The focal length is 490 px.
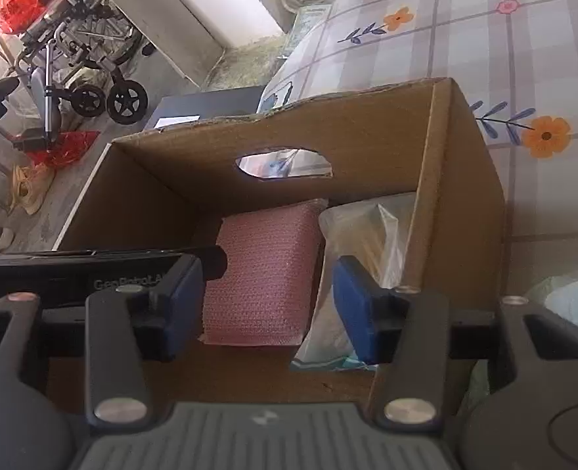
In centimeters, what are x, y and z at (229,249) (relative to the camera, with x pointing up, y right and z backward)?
(-1.2, -4.6, -38.3)

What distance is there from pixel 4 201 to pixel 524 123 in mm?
2407

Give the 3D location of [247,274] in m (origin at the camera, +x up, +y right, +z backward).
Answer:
(-0.029, -0.030, -0.357)

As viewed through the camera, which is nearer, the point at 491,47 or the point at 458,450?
the point at 458,450

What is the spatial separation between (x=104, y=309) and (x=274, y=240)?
0.271 meters

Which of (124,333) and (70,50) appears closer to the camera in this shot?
(124,333)

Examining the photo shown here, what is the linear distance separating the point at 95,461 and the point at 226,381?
32.4 cm

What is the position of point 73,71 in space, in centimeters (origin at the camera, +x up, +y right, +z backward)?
(64.1, -88.0, -178.1)

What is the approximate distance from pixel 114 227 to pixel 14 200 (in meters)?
2.077

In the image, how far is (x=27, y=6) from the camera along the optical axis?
5.513 feet

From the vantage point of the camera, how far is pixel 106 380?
2.60 inches

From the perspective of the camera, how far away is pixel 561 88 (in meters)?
0.321

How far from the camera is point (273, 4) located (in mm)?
1474

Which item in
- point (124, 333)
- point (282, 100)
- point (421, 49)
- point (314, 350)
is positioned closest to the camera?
point (124, 333)

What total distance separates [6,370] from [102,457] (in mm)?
24

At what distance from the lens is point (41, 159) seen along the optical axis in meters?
1.970

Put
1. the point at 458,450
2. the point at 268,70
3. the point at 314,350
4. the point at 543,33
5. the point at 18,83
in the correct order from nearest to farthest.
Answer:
the point at 458,450 → the point at 314,350 → the point at 543,33 → the point at 268,70 → the point at 18,83

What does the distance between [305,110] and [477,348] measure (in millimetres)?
215

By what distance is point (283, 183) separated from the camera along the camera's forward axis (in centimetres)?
35.7

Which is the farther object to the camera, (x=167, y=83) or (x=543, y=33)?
(x=167, y=83)

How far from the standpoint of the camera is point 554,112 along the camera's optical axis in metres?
0.318

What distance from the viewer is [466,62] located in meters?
0.389

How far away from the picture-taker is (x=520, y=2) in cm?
37.9
